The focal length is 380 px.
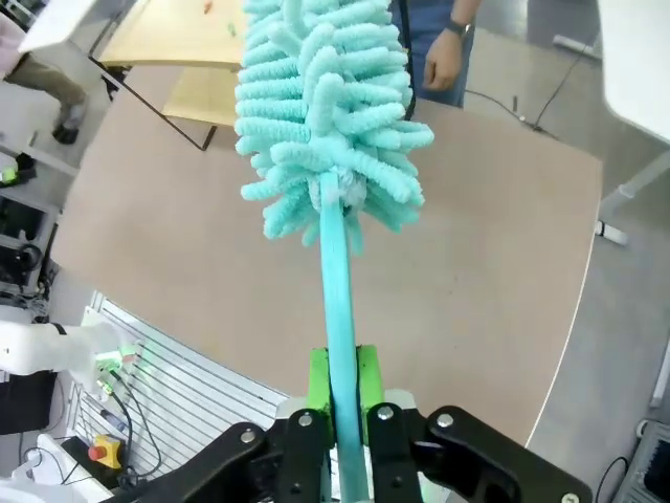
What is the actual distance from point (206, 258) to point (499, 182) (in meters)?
0.565

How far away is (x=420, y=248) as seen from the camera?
624mm

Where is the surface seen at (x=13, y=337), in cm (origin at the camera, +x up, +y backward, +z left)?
(-15.7, -54.1, 63.9)

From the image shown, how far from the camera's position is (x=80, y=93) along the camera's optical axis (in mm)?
2218

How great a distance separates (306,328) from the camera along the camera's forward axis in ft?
2.116

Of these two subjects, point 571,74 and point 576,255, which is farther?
point 571,74

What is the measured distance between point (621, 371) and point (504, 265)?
122.3 cm

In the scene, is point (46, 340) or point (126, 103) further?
point (126, 103)

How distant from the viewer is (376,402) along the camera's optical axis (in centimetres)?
11.1

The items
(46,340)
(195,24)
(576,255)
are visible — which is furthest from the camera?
(46,340)

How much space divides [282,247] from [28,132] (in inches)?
127.54

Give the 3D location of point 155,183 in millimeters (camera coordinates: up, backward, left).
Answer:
(169, -777, 406)

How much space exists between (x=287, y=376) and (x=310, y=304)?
0.441ft

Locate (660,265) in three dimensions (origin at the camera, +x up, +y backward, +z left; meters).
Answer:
(-0.031, -1.253, -1.465)

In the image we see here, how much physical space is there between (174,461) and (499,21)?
2.372 m

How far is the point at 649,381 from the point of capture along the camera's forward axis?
3.855ft

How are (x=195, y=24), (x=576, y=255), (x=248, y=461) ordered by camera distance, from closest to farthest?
(x=248, y=461) < (x=195, y=24) < (x=576, y=255)

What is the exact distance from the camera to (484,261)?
0.596 m

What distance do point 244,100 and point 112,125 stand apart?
0.962 meters

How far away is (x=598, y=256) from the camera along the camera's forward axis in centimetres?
134.3

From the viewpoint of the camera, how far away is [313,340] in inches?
25.13

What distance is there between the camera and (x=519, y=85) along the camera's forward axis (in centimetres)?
156.0
